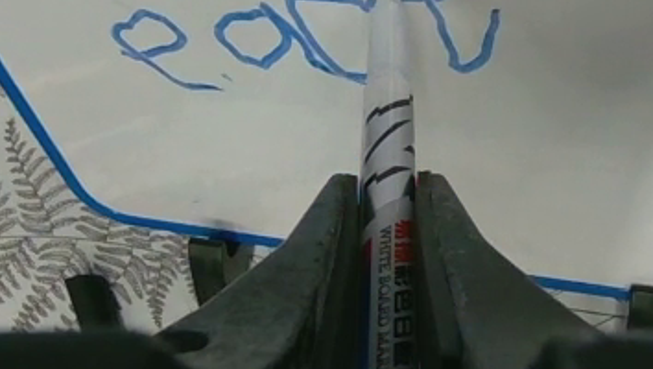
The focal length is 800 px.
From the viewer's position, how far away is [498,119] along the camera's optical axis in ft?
0.708

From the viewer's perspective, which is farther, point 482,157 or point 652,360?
point 482,157

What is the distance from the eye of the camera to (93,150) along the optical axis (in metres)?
0.282

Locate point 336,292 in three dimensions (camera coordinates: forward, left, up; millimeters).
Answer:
(95, -1, -12)

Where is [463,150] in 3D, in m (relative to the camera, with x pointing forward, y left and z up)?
(0.230, -0.040, 0.010)

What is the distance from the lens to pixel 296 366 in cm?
7.0

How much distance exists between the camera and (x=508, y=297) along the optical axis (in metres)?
0.089

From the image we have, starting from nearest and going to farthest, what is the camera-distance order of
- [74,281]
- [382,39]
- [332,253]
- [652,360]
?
[652,360] < [332,253] < [382,39] < [74,281]

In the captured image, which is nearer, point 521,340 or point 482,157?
point 521,340

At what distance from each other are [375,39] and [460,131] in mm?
68

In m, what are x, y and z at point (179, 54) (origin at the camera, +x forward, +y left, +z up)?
(0.229, 0.041, 0.037)

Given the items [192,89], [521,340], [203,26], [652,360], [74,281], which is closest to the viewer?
[652,360]

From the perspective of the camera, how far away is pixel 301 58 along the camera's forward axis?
0.216 meters

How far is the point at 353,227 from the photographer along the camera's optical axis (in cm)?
12.1

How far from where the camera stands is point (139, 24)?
0.733ft

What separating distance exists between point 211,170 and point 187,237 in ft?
0.205

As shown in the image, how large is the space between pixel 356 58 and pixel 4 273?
0.209 metres

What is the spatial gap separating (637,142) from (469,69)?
52 mm

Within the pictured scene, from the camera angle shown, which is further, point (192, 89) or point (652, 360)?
point (192, 89)

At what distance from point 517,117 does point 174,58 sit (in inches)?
3.88

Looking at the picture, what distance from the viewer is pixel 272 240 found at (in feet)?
0.975

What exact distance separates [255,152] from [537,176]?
0.295 feet

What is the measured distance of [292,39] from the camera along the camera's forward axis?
211 millimetres
